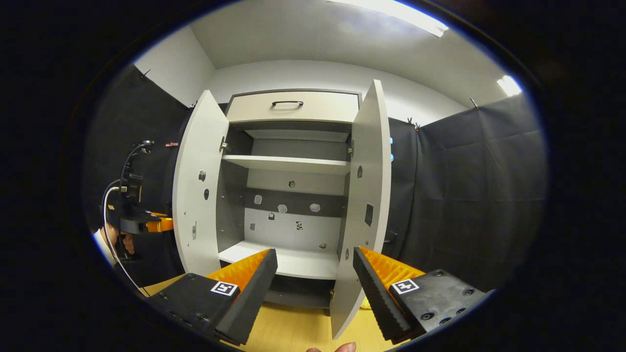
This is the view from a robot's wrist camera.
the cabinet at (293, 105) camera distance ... 51 cm
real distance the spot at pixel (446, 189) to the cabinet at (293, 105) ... 103 cm
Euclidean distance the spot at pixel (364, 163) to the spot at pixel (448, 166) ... 89 cm
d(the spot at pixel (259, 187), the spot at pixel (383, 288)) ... 78 cm
